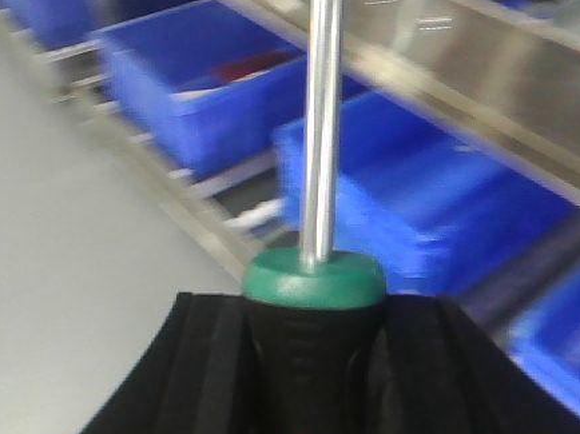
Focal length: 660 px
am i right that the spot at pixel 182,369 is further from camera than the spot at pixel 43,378 No
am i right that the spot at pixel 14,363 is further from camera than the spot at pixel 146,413 Yes
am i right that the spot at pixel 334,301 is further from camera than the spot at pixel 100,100 No
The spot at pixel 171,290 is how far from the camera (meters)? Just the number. 1.44
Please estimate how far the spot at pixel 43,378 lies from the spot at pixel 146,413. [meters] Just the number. 1.37
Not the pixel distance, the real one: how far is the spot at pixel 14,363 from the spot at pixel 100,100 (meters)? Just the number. 0.56
